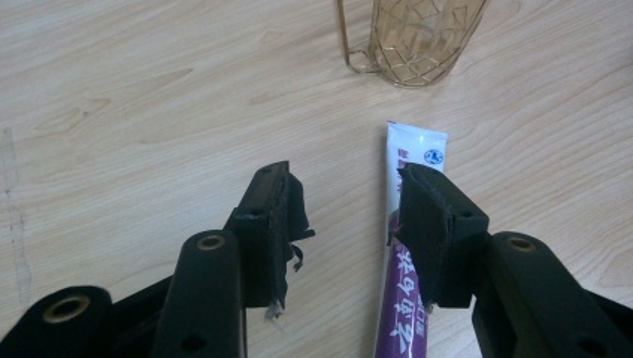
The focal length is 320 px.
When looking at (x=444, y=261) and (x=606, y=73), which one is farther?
(x=606, y=73)

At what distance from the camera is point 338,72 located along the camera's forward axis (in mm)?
268

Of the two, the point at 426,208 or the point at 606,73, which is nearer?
the point at 426,208

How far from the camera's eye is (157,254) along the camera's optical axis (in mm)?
219

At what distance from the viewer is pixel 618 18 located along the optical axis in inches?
10.96

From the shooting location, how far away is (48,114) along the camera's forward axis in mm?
262

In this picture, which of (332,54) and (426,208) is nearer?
(426,208)

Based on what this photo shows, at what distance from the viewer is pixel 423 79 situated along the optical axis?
0.252 metres

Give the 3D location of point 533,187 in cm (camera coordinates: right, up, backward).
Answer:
(15.5, -0.6, -22.7)

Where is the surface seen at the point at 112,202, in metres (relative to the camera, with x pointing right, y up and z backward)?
(-0.147, -0.017, -0.234)

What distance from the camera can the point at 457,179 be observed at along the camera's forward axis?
231 mm

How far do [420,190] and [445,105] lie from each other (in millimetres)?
189

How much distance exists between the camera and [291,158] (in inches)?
9.51

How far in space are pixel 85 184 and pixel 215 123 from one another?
4.15 inches

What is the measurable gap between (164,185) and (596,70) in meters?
0.352

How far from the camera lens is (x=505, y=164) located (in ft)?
0.768

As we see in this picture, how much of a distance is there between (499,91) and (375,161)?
119 millimetres

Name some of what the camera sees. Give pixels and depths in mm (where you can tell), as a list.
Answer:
- mug [414,41]: 218 mm
- tube [414,157]
